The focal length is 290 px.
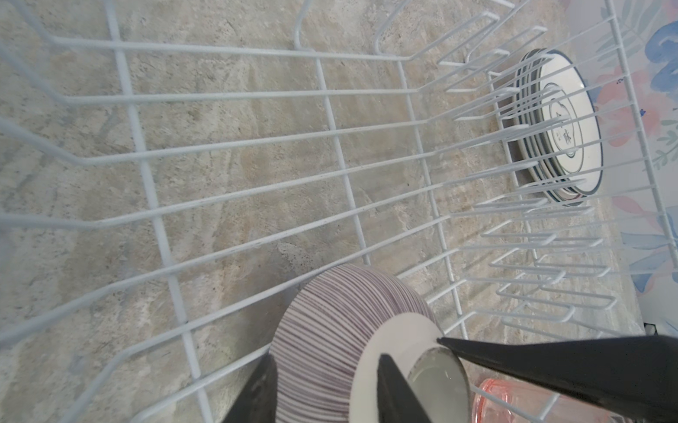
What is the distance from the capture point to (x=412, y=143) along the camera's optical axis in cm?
27.1

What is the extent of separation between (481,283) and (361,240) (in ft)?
0.53

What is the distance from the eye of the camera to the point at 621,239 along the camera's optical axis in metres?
0.62

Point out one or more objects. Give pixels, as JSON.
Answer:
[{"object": "pink tumbler", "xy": [498, 409]}]

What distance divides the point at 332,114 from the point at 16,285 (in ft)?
0.63

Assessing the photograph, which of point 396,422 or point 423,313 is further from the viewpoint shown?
point 423,313

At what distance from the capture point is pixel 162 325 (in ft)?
0.48

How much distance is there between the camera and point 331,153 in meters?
0.22

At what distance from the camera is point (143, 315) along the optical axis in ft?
0.46

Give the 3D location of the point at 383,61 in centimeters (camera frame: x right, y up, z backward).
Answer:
(4.0, 12.7, -26.1)

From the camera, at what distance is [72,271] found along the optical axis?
12.8 cm

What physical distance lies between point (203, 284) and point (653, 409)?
18.1 centimetres

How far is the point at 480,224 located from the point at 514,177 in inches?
3.79

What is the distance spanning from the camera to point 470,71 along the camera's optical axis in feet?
1.13

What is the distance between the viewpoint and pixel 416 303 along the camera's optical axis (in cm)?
14.7

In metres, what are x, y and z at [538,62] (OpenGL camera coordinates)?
(0.243, 0.170, -0.360)

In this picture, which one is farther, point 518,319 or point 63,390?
point 518,319

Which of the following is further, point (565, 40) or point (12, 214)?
point (565, 40)
